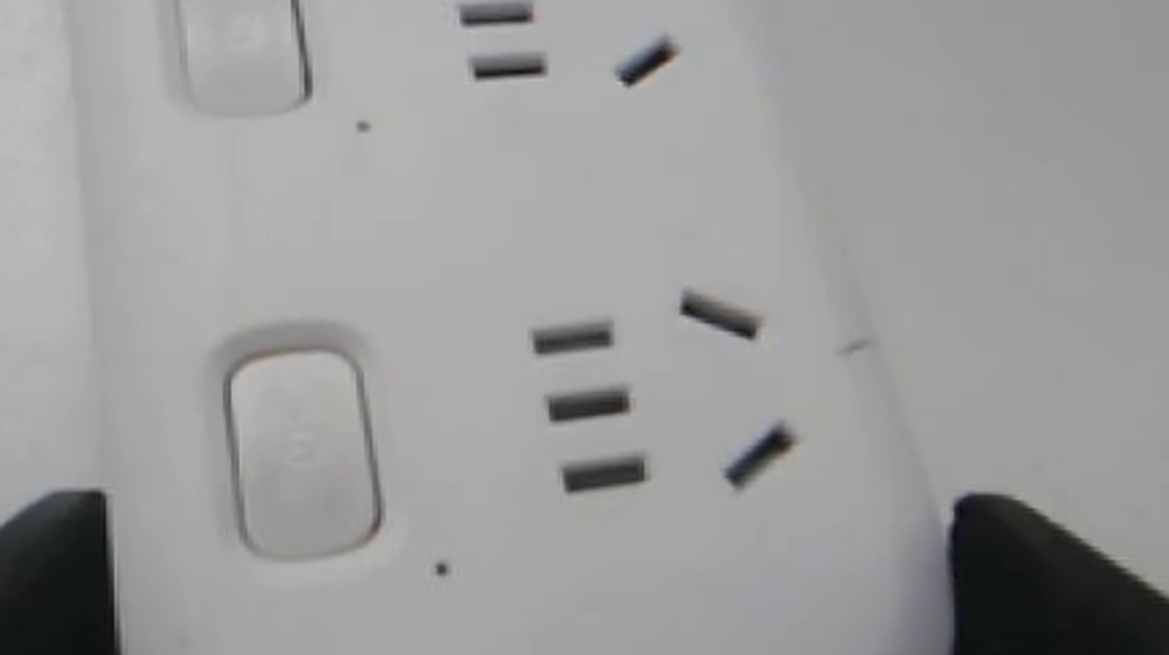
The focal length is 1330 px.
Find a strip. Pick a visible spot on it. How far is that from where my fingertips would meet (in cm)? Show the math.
Where the fingertips would meet: at (541, 646), depth ~ 12.0 cm
Strip: at (477, 243), depth ~ 12.1 cm
Forward = object depth - fingertip depth = 12.1 - 12.0 = 0.1 cm
Right of the fingertips ~ -0.6 cm
Down from the fingertips ~ -3.6 cm
Total distance = sqrt(forward**2 + right**2 + down**2) = sqrt(0.1**2 + (-0.6)**2 + (-3.6)**2) = 3.7 cm
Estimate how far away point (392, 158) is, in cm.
12.3
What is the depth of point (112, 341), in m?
0.12
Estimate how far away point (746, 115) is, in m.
0.13
